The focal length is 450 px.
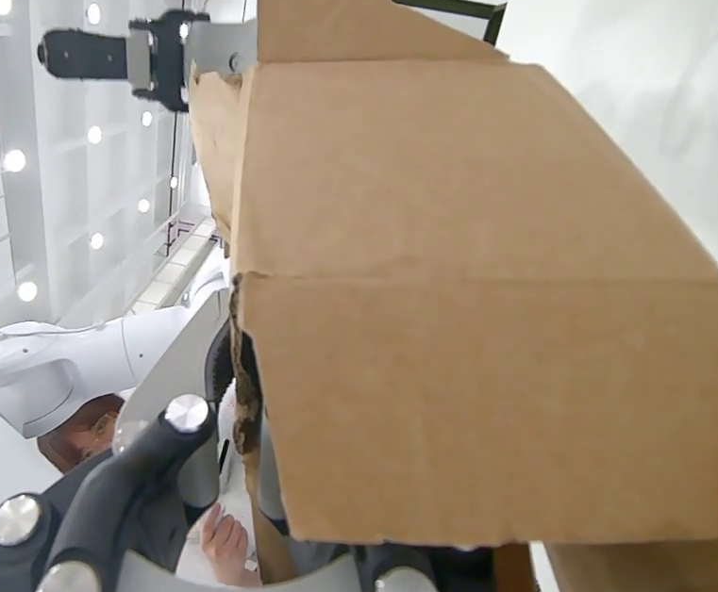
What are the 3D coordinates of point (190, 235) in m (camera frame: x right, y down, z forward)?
(-2.326, -0.868, 5.971)

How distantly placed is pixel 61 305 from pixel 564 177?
17.755ft

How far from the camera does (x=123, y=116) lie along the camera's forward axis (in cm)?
485.1

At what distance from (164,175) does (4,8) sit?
279.4 cm

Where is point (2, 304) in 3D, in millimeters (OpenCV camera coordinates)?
(-3419, 81, 3744)

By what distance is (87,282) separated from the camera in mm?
4730

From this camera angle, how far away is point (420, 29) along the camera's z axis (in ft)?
0.360

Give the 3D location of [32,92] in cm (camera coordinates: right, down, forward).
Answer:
(-294.9, -188.4, 351.7)

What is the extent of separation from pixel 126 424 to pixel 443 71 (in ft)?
0.331

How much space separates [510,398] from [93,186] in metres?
5.609

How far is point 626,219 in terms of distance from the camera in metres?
0.079

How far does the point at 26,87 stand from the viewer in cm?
348.6

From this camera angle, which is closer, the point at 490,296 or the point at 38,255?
the point at 490,296

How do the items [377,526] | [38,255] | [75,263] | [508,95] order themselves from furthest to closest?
[75,263] > [38,255] > [508,95] > [377,526]

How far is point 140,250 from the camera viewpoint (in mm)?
5535

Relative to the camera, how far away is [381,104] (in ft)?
0.310

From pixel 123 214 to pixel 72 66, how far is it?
583.7 cm

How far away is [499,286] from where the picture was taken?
0.069 m

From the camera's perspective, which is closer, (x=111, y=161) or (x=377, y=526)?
(x=377, y=526)

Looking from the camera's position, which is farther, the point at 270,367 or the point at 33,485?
the point at 33,485

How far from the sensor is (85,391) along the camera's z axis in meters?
0.493

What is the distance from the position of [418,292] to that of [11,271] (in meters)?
5.057

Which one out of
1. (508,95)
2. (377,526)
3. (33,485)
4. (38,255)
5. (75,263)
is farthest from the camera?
(75,263)
